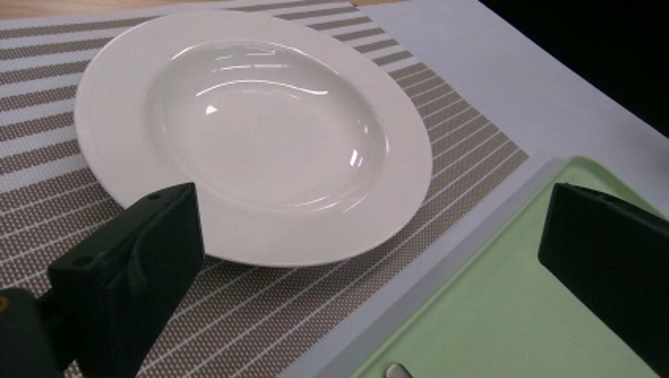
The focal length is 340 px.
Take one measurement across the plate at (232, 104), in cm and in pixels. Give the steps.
Actual span ≈ 20.1 cm
Edge pixels: (100, 53), (407, 220)
Span in pixels = √((407 − 100)² + (220 − 53)²) = 349 px
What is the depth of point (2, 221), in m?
0.163
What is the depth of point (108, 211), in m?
0.181
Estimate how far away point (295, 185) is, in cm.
22.0
